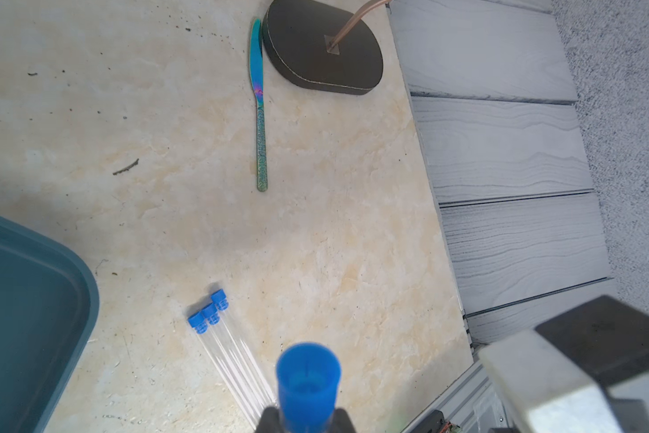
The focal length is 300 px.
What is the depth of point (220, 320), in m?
0.35
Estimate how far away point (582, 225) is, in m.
0.51
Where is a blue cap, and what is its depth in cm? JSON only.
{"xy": [307, 363], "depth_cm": 7.7}
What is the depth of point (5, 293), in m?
0.25
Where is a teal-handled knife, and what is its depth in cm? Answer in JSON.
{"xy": [257, 82], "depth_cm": 40.4}
